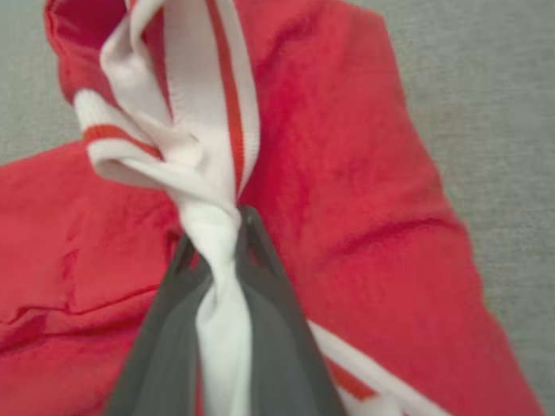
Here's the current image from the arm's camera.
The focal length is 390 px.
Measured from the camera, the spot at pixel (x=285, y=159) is 12.7 centimeters away.
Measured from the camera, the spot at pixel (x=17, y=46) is 27.8 centimeters away.
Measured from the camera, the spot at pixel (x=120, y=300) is 12.4 centimeters away.
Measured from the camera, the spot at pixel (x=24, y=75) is 24.1 centimeters away.
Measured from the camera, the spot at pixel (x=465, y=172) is 13.8 centimeters away.
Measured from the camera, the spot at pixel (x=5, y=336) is 12.5 centimeters away.
